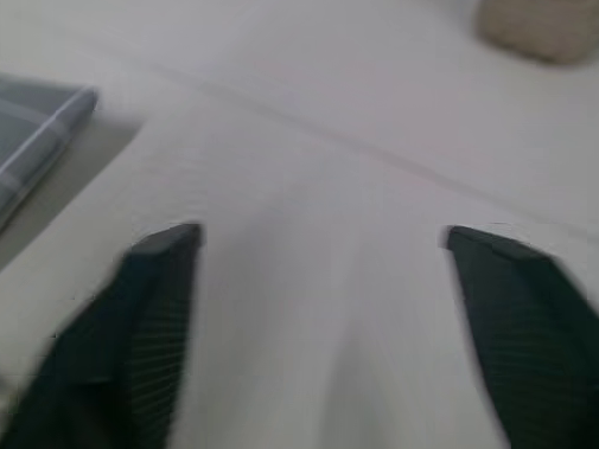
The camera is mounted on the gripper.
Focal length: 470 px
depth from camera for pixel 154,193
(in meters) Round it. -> That's 0.22 meters.
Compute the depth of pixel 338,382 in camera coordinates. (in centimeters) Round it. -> Somewhere near 17 centimeters.
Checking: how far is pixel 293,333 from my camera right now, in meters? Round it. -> Roughly 0.18 meters.
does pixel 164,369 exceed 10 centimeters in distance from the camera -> No.
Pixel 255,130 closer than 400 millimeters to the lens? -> Yes.
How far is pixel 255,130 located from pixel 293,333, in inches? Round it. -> Just about 5 inches.
